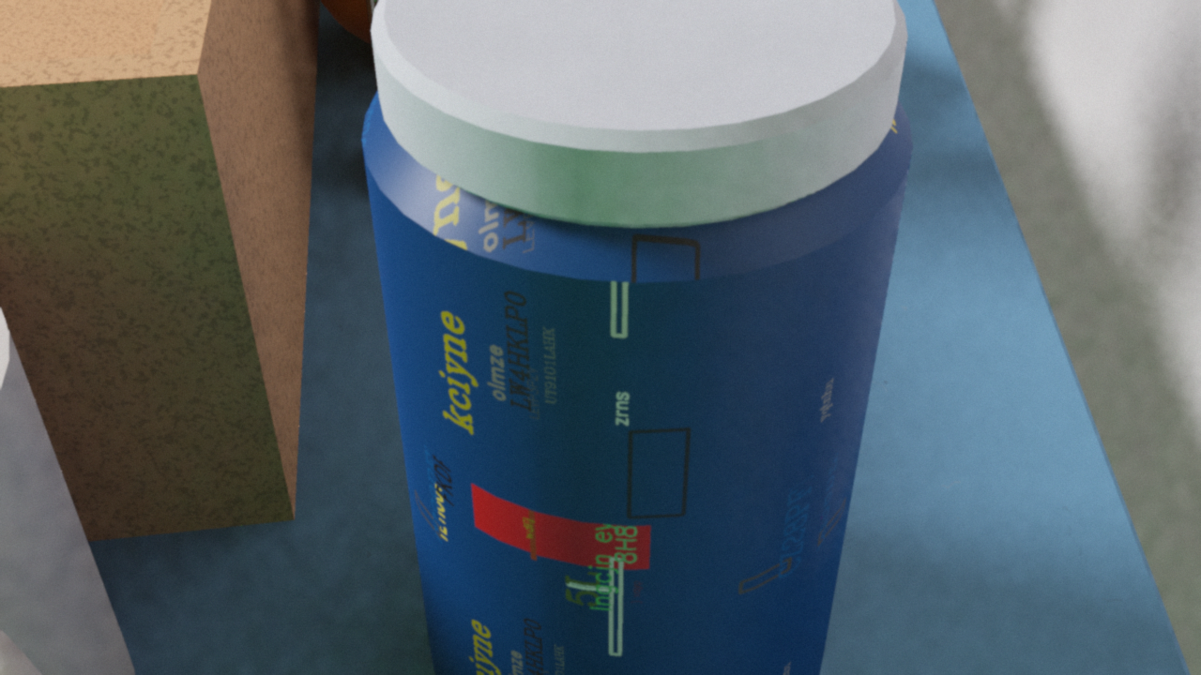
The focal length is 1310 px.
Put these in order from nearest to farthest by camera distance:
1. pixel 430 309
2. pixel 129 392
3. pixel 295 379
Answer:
pixel 430 309 → pixel 129 392 → pixel 295 379

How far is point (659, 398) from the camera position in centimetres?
18.8

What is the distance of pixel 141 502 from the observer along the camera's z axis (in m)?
0.306

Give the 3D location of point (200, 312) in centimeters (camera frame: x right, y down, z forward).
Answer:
(-8.4, -0.5, 27.4)

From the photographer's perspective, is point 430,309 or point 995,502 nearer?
point 430,309

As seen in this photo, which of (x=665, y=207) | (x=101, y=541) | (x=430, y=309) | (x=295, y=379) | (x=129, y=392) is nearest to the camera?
(x=665, y=207)

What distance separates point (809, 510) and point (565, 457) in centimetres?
4.7

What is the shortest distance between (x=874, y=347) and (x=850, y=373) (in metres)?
0.011

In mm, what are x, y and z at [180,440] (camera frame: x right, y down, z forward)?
(-95, 23, 296)

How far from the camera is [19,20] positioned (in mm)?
517

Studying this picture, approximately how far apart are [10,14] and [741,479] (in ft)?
1.426

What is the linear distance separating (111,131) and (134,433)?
77 millimetres

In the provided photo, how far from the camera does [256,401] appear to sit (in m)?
0.292

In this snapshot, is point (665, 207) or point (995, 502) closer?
point (665, 207)

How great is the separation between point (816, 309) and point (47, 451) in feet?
0.461

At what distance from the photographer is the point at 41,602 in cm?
22.9

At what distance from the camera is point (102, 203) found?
255 mm

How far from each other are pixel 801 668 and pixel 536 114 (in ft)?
0.441

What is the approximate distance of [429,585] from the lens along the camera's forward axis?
9.83 inches

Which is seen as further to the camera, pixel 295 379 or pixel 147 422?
pixel 295 379

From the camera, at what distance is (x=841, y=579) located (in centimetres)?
30.3

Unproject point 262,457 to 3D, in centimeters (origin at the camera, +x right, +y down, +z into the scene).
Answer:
(-7.8, 2.8, 30.2)

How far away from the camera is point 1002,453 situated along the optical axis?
13.17 inches
